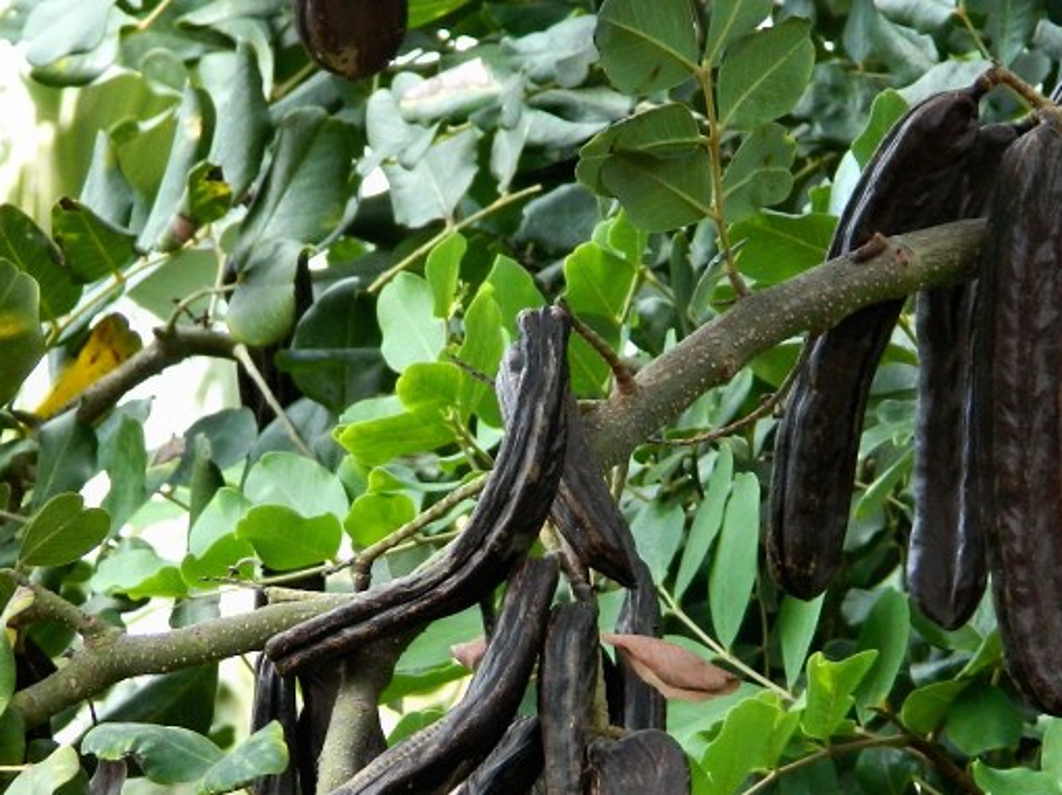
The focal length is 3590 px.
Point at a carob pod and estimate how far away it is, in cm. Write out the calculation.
Location: (1031, 419)
Edges: (1023, 136), (1044, 710)
Size in the image = √((1044 - 1023)² + (710 - 136)²) = 574 px
Physical size ≈ 15.9 cm
Distance from the camera = focal length × physical size / size in the image = 3590 × 15.9 / 574 = 99.4 cm
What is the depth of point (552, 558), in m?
0.91
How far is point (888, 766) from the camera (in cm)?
123.6
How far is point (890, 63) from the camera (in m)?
1.32
